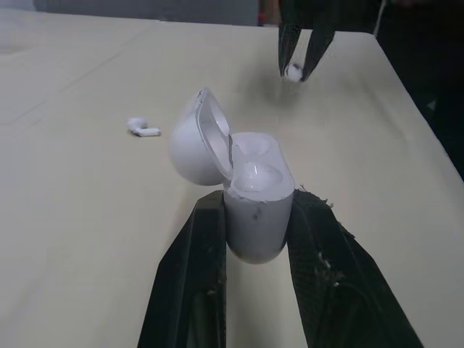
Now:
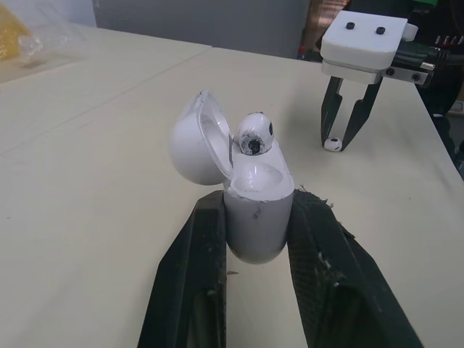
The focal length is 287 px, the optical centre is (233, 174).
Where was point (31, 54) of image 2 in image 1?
out of view
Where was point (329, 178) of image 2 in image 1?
[290, 140]
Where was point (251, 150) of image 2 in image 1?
moved
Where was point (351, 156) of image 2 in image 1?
[311, 116]
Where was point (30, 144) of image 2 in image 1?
out of view
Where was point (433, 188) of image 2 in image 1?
[391, 137]
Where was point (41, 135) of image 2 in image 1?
out of view
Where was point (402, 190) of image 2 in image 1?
[363, 142]
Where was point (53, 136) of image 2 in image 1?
out of view
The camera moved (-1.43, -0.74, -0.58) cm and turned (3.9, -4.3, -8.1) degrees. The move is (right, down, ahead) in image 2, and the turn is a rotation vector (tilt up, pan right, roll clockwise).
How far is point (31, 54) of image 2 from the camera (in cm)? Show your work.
Match in image 1: out of view, so can't triangulate
Depth by eye ≈ 39.8 cm
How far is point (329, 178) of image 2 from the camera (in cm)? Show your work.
Match in image 1: (290, 140)
Lens distortion: small
Without the rotation = (290, 140) rotated by (-3.9, 4.3, 8.1) degrees = (315, 169)
Shift in x = 315 - 329 = -14 px
Pixels from centre = 315 - 233 = 82 px
Depth = (focal length · move right - pixels from centre · move ahead) / shift = (287 · (-1.43) - 82 · (-0.58)) / (-14) = (-410.41 - (-47.56)) / (-14) = -362.85 / (-14) = 25.9 cm
